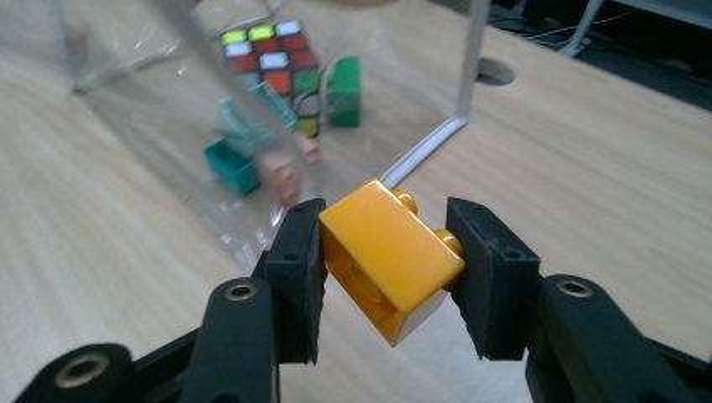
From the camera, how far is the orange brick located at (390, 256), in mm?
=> 73 millimetres
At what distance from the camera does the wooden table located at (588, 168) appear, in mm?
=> 262 millimetres
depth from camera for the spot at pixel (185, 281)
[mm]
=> 191 millimetres
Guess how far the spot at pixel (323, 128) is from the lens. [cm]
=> 27.4 centimetres
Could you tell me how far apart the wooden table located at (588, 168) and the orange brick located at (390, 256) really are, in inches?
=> 9.9 inches
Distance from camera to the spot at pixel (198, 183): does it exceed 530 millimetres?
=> no
